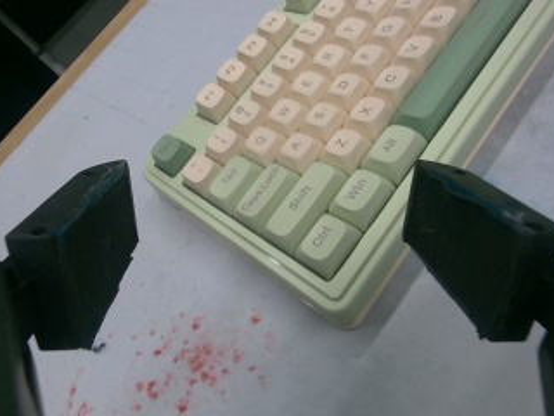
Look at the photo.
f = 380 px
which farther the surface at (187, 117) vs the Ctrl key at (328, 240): the surface at (187, 117)
